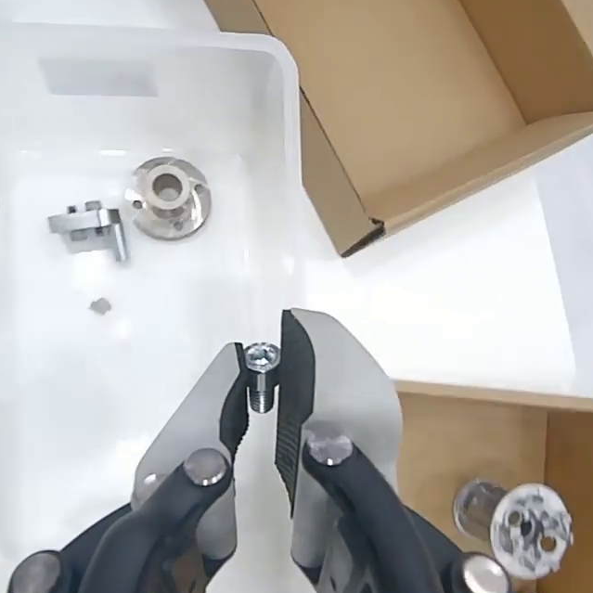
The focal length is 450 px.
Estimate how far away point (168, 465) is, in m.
0.088
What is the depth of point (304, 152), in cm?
29.1
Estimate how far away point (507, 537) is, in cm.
26.8
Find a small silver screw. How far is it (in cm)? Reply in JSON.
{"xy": [264, 371], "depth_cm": 11.6}
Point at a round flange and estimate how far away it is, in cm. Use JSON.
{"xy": [168, 198], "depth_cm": 29.7}
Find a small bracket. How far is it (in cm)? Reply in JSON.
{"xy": [90, 227], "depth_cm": 28.2}
